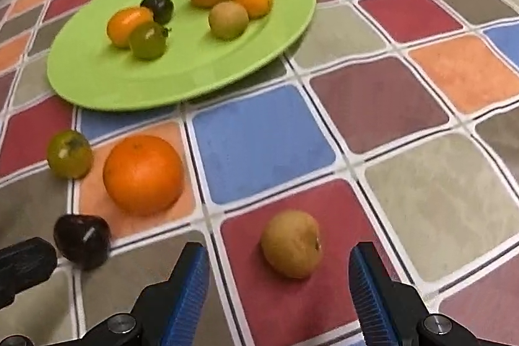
Query: From the camera's view, to reach the tan fruit near (292, 243), which way must the green plate near (100, 87) travel horizontally? Answer in JSON.
Result: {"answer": "right"}
Query: To reach the dark plum, which way would the tan fruit near (292, 243) need to slide across the image, right or left? Answer in JSON.
Result: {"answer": "left"}
Query: Tell me whether the green tomato near (69, 154) needs to go down or up in the image to reach the tan fruit near (292, 243). Answer in JSON.
Result: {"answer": "down"}
